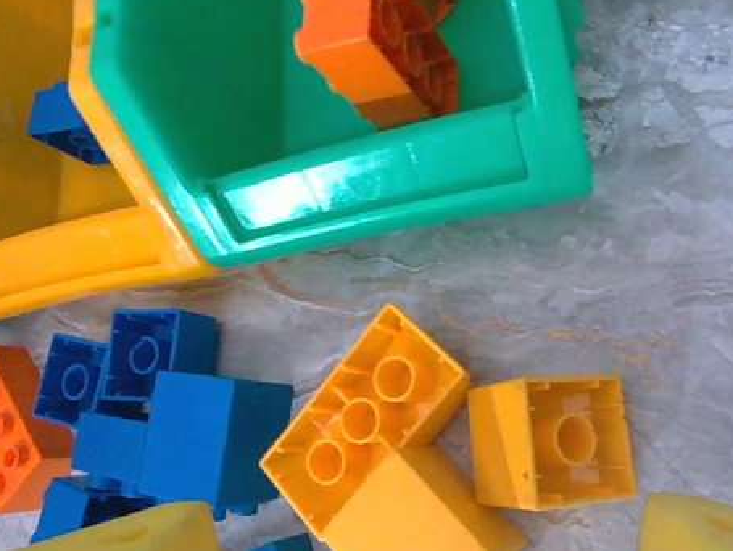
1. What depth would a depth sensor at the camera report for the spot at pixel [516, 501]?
15.0 cm.
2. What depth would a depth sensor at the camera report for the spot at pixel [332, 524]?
16.6 cm.
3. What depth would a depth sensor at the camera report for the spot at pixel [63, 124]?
25.4 cm.
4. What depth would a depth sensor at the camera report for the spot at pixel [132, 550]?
7.6 cm.
